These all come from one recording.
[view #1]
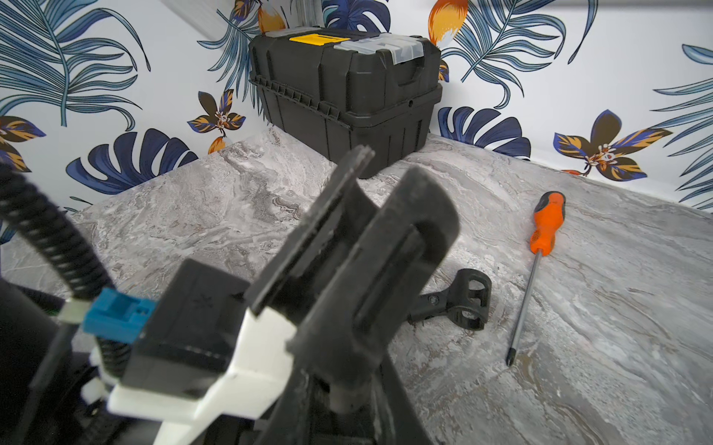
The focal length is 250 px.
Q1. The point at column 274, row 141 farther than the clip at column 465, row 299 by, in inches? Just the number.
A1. 12.9

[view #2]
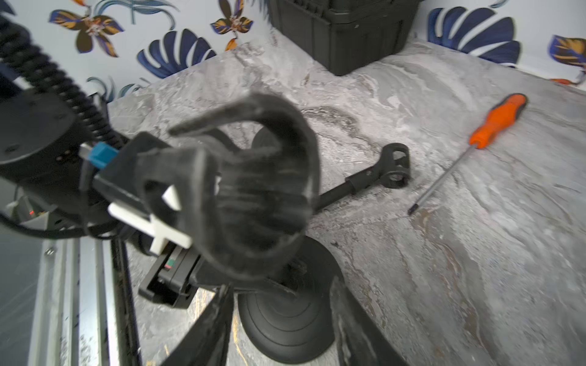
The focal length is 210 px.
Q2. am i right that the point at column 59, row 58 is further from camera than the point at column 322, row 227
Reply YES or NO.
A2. YES

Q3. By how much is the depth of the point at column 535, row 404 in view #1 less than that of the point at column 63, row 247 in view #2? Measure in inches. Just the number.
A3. 3.2

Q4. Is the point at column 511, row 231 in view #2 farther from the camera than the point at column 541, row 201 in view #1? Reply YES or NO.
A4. NO

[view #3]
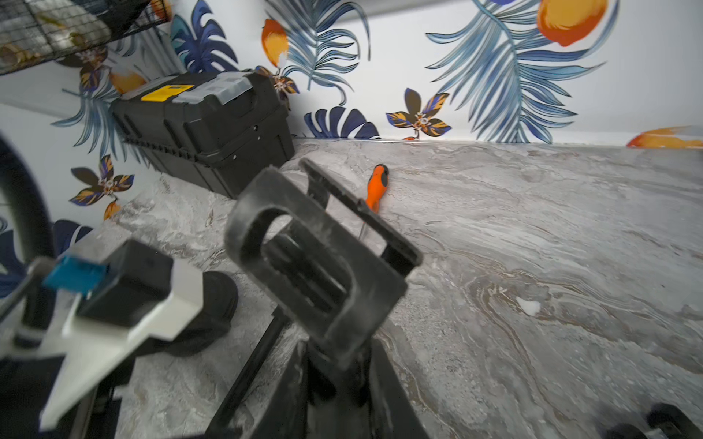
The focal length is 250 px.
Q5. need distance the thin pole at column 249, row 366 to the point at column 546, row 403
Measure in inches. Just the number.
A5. 11.1

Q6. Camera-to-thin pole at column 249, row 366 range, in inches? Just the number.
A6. 10.6

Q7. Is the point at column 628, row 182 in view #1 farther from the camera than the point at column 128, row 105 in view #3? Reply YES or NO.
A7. NO

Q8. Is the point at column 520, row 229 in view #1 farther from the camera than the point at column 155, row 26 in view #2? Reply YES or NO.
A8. NO

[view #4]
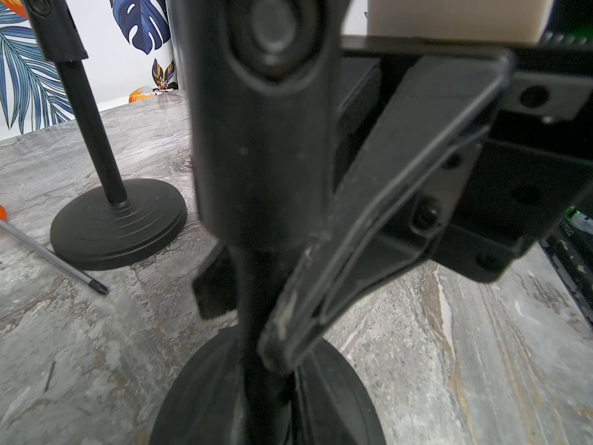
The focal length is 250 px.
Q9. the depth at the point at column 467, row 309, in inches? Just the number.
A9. 7.9

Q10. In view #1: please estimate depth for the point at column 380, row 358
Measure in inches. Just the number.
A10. 2.7

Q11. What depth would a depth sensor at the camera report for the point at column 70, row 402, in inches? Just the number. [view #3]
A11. 5.2

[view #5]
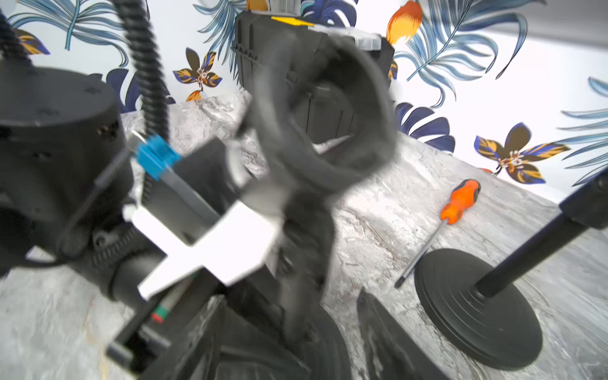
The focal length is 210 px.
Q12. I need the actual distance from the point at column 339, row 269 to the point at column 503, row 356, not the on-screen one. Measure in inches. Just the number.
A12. 6.3

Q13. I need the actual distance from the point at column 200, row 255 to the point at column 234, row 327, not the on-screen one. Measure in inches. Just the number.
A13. 2.4

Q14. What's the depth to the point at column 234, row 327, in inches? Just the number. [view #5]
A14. 4.9

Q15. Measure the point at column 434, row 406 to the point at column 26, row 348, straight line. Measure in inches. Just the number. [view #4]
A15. 9.4

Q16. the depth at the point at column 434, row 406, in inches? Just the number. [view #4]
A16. 5.9

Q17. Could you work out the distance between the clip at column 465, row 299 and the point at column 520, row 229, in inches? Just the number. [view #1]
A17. 6.8

